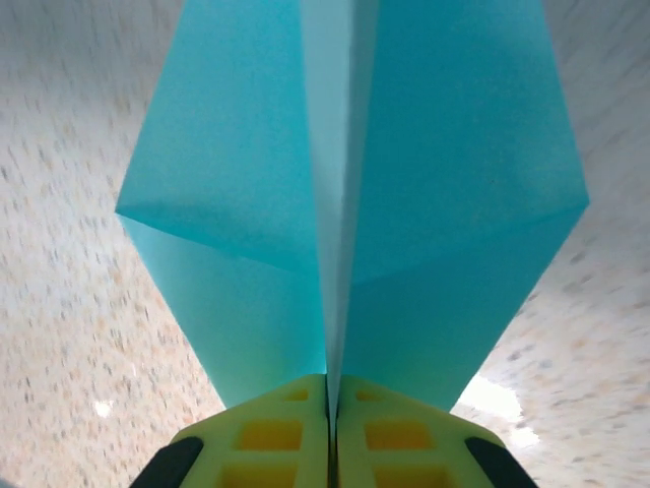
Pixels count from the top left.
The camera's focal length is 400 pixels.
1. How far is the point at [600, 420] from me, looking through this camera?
5.3 inches.
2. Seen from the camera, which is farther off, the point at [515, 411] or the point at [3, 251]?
The point at [3, 251].
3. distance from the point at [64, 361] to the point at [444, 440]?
8.5 inches.
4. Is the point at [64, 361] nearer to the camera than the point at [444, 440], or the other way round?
The point at [444, 440].
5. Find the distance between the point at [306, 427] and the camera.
2.6 inches.
